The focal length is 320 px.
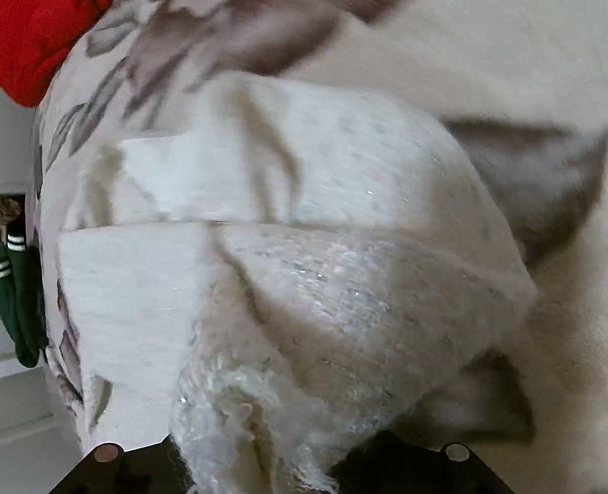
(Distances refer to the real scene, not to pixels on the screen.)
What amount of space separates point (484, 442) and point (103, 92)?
579 millimetres

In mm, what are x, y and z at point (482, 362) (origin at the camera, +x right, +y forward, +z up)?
(96, 140, -57)

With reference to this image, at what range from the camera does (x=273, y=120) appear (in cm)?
18.0

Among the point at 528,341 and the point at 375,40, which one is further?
the point at 375,40

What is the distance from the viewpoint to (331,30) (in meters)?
0.195

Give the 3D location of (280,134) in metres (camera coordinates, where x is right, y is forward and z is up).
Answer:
(-0.013, 0.178, 0.067)

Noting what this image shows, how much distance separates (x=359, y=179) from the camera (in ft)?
0.530

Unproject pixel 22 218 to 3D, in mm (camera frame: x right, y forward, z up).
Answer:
(-809, 644, 120)

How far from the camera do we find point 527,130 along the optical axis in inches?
5.35

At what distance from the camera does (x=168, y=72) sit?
28.8cm

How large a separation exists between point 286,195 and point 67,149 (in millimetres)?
494

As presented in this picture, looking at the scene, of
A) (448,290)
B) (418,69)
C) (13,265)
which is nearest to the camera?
(448,290)

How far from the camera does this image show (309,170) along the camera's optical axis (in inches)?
6.81

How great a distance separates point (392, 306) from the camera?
12.2cm

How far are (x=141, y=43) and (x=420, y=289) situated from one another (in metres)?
0.448

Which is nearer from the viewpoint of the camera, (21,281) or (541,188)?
(541,188)

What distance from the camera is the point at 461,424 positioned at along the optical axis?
0.137 metres

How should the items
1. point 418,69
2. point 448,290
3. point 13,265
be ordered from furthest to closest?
point 13,265 > point 418,69 > point 448,290

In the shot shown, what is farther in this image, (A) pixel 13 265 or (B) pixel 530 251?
(A) pixel 13 265

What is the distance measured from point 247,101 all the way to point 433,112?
4.40 inches

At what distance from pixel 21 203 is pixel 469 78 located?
3.430 ft

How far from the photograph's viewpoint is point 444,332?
12.0cm

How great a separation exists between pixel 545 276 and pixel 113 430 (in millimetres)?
436
